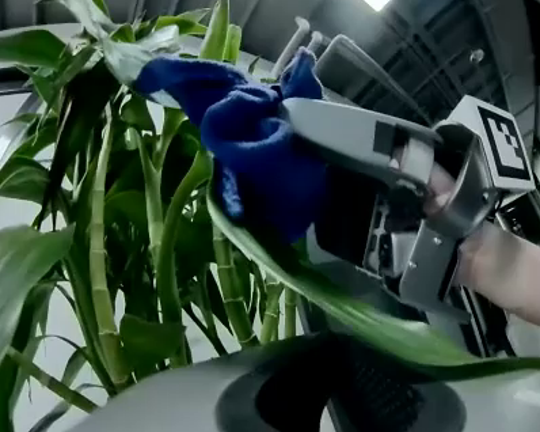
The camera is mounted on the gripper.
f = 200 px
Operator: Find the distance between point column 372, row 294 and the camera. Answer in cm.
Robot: About 93.1 cm.
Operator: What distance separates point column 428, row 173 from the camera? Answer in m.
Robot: About 0.100 m.
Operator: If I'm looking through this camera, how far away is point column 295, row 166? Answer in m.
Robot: About 0.129 m.
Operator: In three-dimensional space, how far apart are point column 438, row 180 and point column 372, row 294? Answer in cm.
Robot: About 102.5 cm.
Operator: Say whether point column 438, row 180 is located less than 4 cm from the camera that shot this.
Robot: No.
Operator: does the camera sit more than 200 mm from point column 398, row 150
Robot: No.
